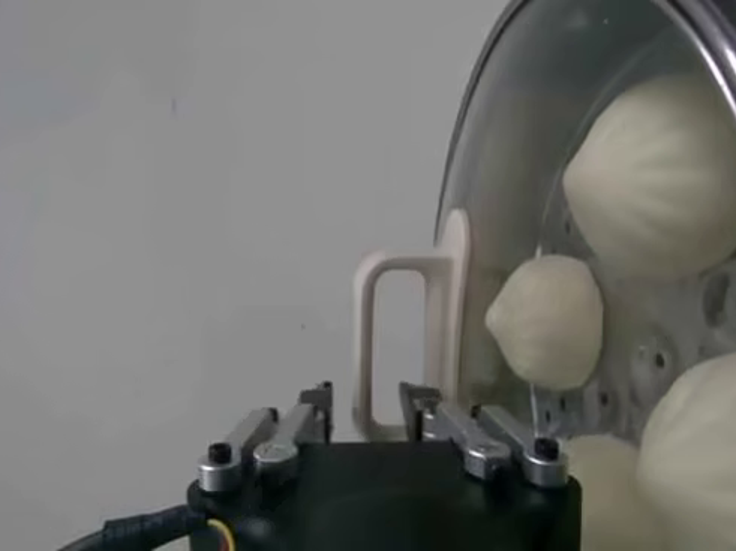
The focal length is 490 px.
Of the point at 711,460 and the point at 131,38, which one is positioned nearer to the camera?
the point at 711,460

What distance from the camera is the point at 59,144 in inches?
18.82

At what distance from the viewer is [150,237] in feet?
1.64

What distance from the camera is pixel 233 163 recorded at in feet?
1.61

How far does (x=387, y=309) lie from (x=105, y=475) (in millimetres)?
373

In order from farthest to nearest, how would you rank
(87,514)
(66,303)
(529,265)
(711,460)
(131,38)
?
(87,514)
(66,303)
(131,38)
(529,265)
(711,460)

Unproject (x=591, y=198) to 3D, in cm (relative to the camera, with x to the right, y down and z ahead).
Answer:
(8.6, -3.0, 19.6)

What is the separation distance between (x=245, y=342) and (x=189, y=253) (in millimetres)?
111

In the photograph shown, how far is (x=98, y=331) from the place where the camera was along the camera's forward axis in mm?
513

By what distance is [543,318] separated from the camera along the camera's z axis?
0.27 m

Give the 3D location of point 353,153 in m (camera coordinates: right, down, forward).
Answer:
(-0.016, -0.123, 0.498)

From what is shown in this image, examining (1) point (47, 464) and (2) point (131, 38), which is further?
(1) point (47, 464)

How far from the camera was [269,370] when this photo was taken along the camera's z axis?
1.752ft

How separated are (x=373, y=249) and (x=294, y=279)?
8.9 cm

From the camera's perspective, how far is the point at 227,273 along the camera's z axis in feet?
1.68

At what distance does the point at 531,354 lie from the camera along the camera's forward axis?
0.27 metres

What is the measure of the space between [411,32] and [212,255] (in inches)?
11.72
